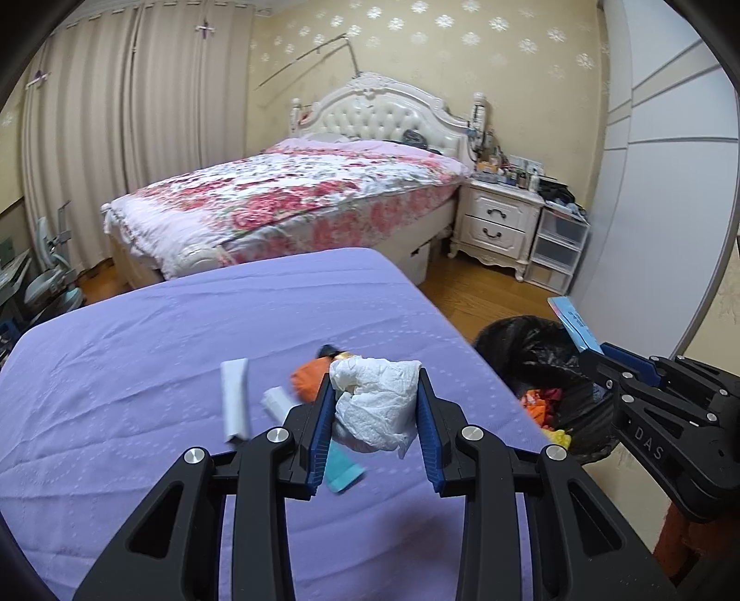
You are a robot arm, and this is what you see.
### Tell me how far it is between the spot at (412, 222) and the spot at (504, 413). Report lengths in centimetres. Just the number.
113.3

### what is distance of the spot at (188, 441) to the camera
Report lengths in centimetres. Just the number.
16.8

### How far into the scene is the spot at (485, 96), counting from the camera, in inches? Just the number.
59.6

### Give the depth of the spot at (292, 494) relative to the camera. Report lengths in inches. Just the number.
2.4

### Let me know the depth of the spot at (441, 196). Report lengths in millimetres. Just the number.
1413

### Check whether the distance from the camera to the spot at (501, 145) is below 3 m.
yes

